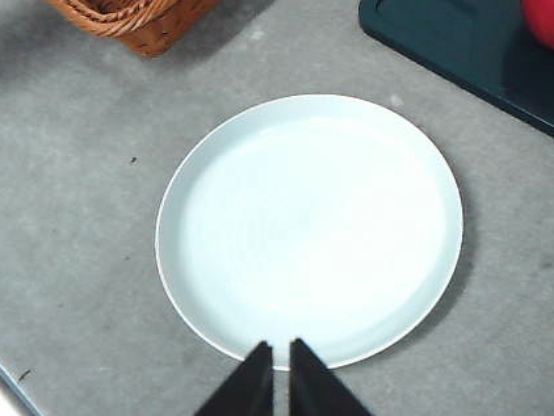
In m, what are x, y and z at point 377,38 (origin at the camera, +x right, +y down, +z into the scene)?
(0.073, -0.124, 0.436)

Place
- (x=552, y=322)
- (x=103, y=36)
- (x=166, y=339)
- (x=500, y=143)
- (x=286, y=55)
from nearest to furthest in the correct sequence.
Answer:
(x=552, y=322) < (x=166, y=339) < (x=500, y=143) < (x=103, y=36) < (x=286, y=55)

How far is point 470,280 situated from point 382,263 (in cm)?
5.1

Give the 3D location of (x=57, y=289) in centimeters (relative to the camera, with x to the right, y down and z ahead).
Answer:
(-14.3, 5.3, 38.5)

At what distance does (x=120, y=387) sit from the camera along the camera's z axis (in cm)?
34.7

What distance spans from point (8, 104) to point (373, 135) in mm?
289

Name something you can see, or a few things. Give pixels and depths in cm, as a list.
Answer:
- grey desk (4, 181): 43.5 cm

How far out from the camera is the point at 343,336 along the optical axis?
0.33 meters

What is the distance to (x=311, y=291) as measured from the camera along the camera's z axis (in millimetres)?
350

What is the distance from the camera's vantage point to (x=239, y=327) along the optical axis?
345 mm

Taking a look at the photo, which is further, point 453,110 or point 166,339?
point 453,110

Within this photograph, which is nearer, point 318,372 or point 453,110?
point 318,372

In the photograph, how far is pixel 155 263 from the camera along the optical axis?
15.04 inches

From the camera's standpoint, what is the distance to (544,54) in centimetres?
40.0

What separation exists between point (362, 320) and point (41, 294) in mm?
208

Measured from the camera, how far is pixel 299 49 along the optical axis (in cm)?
44.5

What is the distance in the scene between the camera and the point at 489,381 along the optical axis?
0.31 m

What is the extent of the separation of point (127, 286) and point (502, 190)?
9.50 inches
